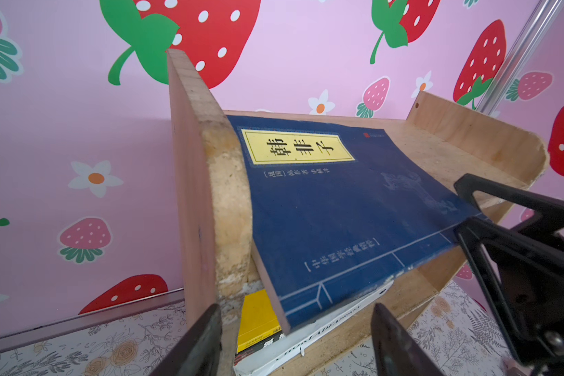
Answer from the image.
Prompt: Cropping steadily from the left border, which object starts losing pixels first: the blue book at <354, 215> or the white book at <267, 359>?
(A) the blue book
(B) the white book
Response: (B)

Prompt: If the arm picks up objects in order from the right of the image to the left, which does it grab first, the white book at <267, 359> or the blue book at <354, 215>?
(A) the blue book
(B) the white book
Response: (A)

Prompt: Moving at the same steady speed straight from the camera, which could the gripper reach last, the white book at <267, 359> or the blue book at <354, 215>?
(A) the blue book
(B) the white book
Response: (B)

